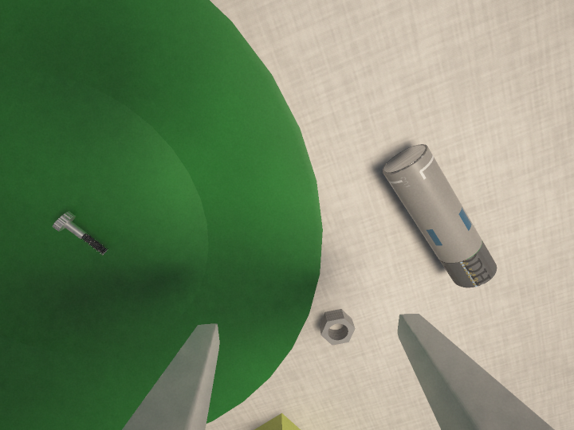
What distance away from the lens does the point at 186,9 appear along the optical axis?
0.382 feet

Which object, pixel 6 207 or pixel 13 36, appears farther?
pixel 6 207

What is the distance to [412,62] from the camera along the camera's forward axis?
0.141 metres

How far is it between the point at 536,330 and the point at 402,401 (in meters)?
0.088

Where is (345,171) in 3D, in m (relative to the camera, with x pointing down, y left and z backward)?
(-0.020, -0.027, -0.157)

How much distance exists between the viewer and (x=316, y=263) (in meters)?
0.151

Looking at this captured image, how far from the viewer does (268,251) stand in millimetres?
155

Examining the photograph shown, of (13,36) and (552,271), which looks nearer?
(13,36)

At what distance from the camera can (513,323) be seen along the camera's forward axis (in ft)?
0.621

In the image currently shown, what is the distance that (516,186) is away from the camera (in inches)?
6.34

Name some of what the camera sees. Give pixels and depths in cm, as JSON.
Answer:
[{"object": "plate", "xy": [153, 192], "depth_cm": 15.4}, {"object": "nut", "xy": [339, 333], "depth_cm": 18.5}, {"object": "bolt", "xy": [77, 231], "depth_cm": 15.3}, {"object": "battery", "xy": [440, 216], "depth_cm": 14.3}]

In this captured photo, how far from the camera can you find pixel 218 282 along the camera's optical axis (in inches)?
6.64

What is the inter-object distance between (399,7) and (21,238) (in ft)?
0.651

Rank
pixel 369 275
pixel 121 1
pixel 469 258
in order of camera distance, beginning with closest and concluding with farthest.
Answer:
pixel 121 1 < pixel 469 258 < pixel 369 275

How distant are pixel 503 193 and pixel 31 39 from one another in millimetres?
213

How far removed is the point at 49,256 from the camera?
164 millimetres

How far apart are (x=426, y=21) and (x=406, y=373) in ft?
0.611

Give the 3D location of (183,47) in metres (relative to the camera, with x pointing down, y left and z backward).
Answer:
(-0.062, 0.038, -0.124)
